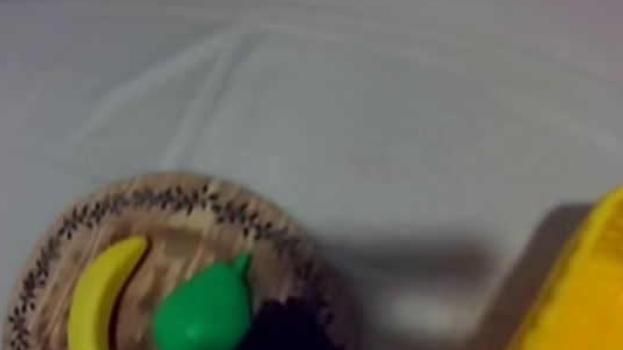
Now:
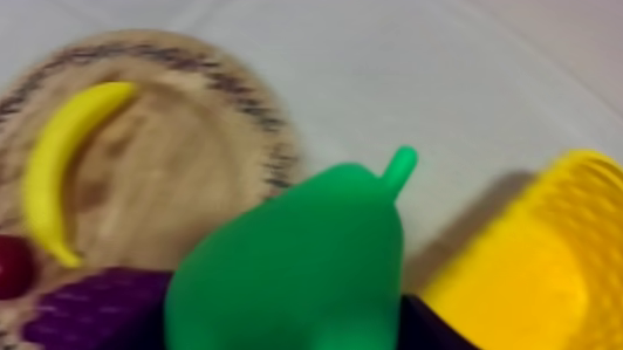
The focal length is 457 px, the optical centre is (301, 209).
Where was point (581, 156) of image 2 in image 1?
out of view
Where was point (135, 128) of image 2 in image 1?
[159, 278]
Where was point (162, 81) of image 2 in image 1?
[171, 225]
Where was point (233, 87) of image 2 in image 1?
[243, 213]
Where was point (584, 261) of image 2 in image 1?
out of view
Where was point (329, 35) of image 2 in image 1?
[326, 123]
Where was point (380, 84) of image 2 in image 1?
[392, 161]
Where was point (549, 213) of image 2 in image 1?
[602, 244]
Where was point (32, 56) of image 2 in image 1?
[44, 223]
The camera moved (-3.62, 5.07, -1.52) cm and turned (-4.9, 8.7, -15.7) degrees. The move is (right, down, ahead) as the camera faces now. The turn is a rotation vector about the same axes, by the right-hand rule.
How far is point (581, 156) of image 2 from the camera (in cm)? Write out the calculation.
Match in image 1: out of view, so can't triangulate
Depth by eye ≈ 25.0 cm
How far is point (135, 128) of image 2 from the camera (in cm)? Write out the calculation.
Match in image 1: (159, 278)
Lens distortion: too large to triangulate
Depth by eye ≈ 33.7 cm
